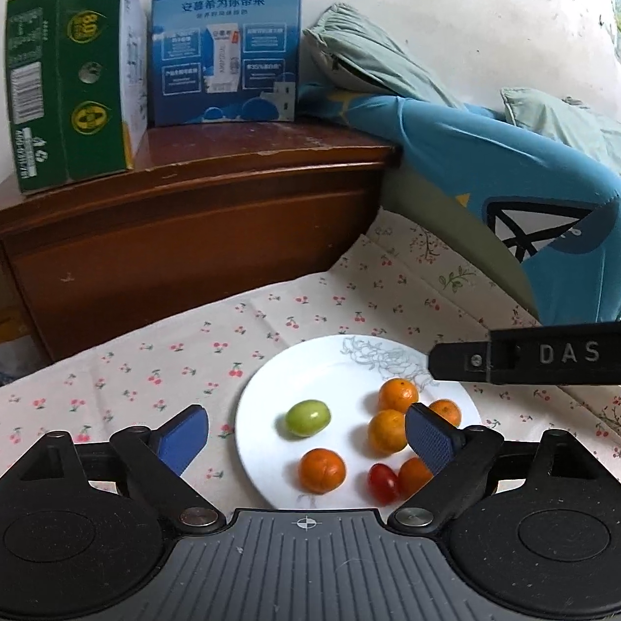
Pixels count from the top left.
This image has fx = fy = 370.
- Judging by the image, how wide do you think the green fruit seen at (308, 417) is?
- 3.5 cm
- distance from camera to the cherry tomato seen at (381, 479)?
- 23.7 cm
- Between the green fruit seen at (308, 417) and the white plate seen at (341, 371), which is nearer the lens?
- the green fruit
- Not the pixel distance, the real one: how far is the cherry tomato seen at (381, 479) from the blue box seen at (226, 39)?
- 59.5 cm
